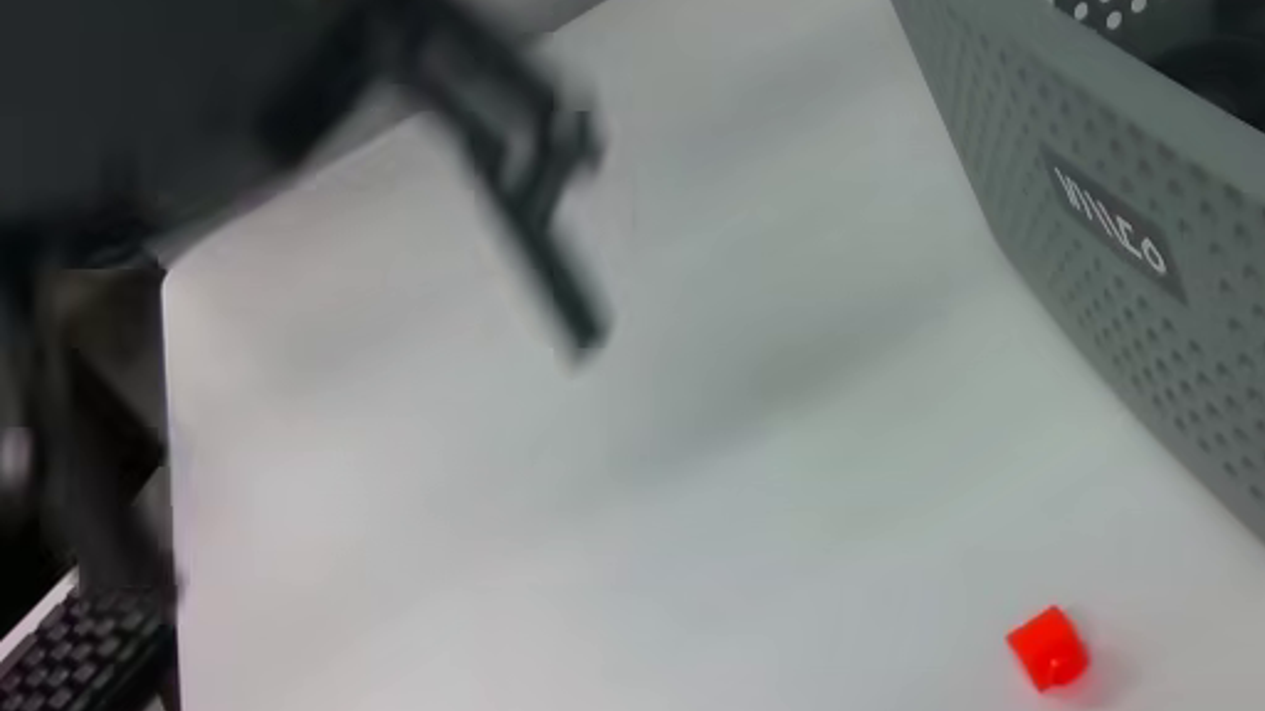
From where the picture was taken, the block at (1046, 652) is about 0.36 meters away.
